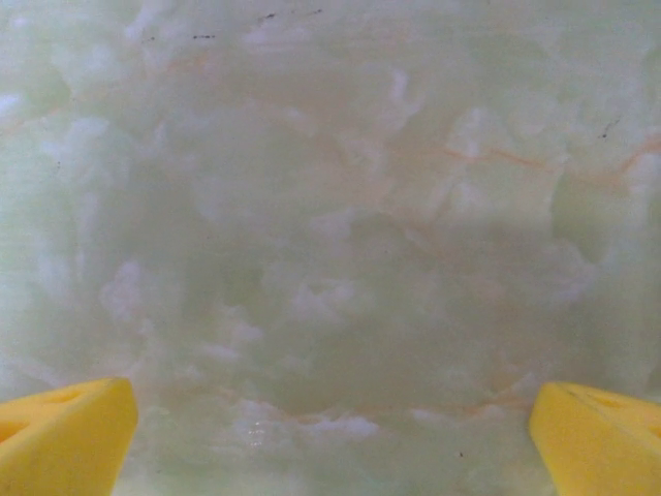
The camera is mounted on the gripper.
<question>how far away is the spot at (144, 259) from the spot at (219, 272)
(Unit: centimetres)</question>
<answer>2.0 cm.</answer>
<question>how far apart the spot at (609, 26) and the spot at (241, 331)
(Unit: centimetres)</question>
<answer>11.1 cm.</answer>
<question>How far away from the viewer does the spot at (65, 290) sit, in centimetres?</question>
<answer>10.4 cm.</answer>
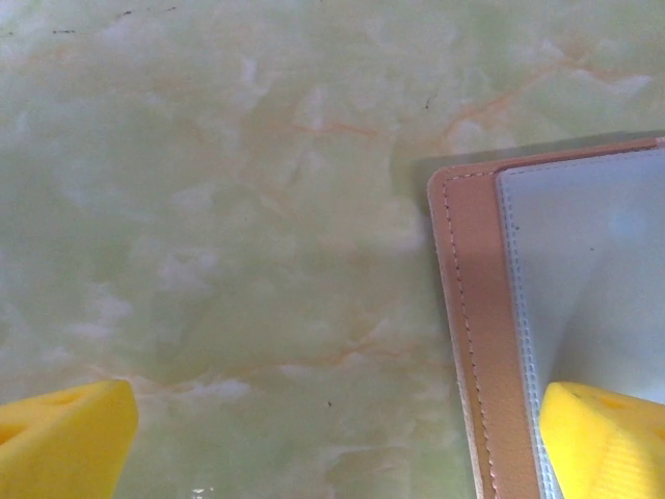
<question>how far away is the spot at (70, 365) from the spot at (531, 182)
(Unit: centimetres)</question>
<answer>12.1 cm.</answer>
<question>how far apart the spot at (50, 335) and the spot at (644, 56)
(Unit: centimetres)</question>
<answer>17.2 cm.</answer>
<question>How far away from the viewer does the spot at (50, 335) sit, in centimetres?</question>
<answer>10.0 cm.</answer>
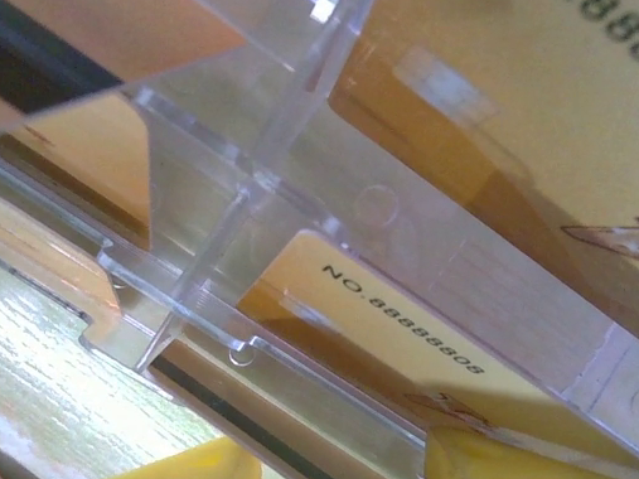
<question>how far away is the spot at (199, 247) from the spot at (59, 208)
(Unit: centimetres)</question>
<answer>2.5 cm.</answer>
<question>how far apart the spot at (161, 319) and the spot at (131, 416)
(Unit: centimetres)</question>
<answer>5.9 cm.</answer>
<question>How far away from the viewer does the spot at (131, 416) sit, in centimetres?</question>
<answer>13.1 cm.</answer>
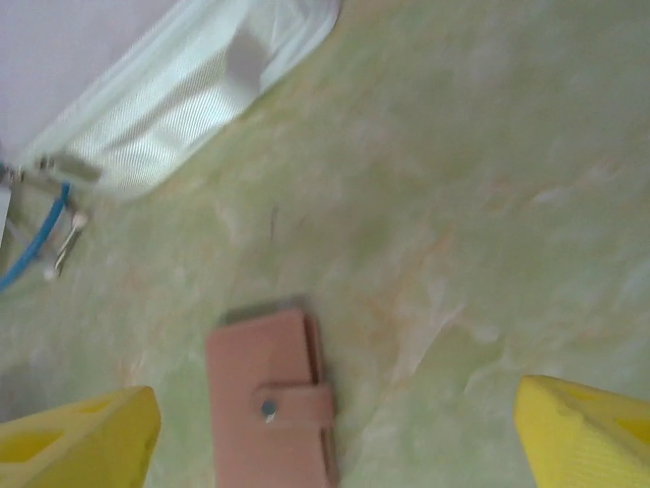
<question>how far away is the spot at (63, 65) from the spot at (619, 81)
(Unit: centimetres)</question>
<answer>32.5 cm.</answer>
<question>how far apart the spot at (568, 210) and the spot at (139, 237)
(Unit: centimetres)</question>
<answer>30.3 cm.</answer>
<question>How far away from the viewer does the spot at (437, 130) sit, in centimetres?</question>
<answer>23.5 cm.</answer>
